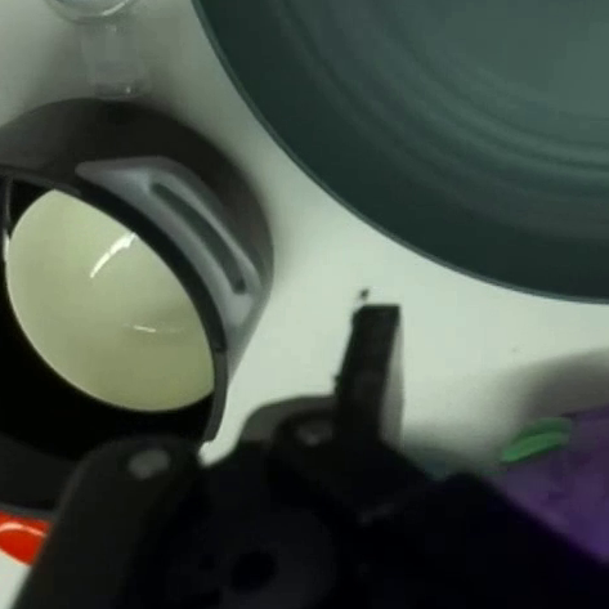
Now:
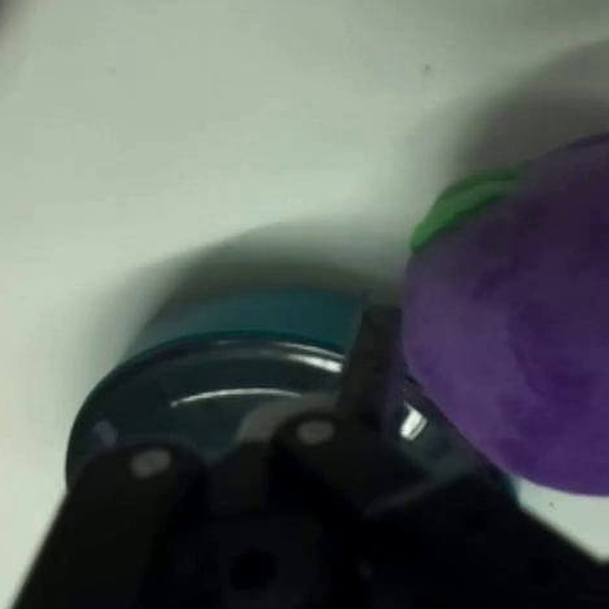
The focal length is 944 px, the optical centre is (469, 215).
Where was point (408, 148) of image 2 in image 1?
[499, 390]
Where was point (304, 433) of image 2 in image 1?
on the gripper
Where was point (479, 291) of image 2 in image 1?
[548, 503]
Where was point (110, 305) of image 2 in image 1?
hidden
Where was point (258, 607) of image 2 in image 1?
on the gripper
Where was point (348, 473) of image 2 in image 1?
on the gripper
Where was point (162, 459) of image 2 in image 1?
on the gripper
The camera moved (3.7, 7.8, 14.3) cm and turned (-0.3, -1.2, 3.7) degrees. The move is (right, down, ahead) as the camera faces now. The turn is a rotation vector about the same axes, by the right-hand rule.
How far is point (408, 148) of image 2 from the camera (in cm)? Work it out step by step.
Match in image 1: (499, 390)
Lens distortion: small
Without the rotation = (499, 390) rotated by (0.3, 1.2, -3.7) degrees = (530, 382)
Disparity in y = 382 - 148 = 234 px
Pixels from centre = 382 - 215 = 167 px
Depth = (focal length × move down - pixels from centre × move ahead) / disparity = (944 × 7.8 - 167 × 14.3) / 234 = (7363.2 - 2388.1) / 234 = 4975.1 / 234 = 21.3 cm
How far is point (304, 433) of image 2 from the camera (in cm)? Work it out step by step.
Match in image 1: it moves with the camera, so can't triangulate
Estimated depth ≈ 11.4 cm
